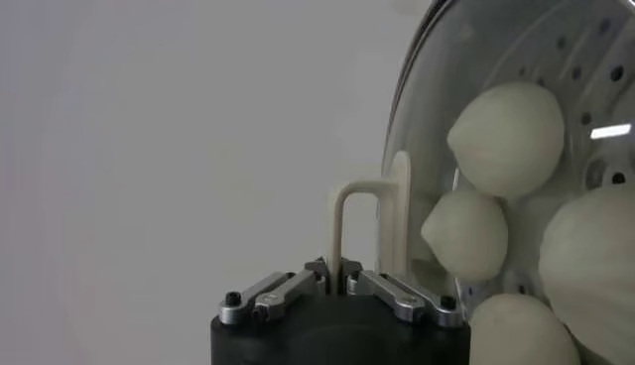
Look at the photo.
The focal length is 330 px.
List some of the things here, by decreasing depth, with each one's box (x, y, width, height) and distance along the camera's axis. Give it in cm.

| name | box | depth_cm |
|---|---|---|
| white round bun | [422, 190, 86, 91] | 24.3 |
| white round bun | [469, 294, 110, 71] | 19.4 |
| white round bun | [447, 83, 118, 115] | 19.1 |

